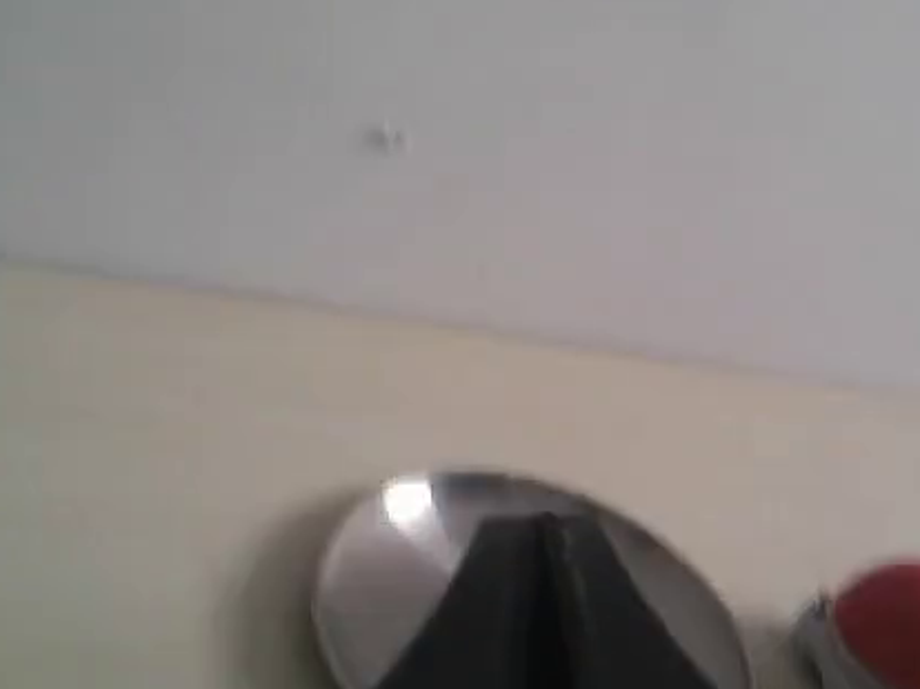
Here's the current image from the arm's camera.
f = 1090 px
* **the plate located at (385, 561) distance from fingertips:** 0.381 m.
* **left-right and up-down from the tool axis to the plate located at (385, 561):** Left: 0.068 m, down: 0.206 m.
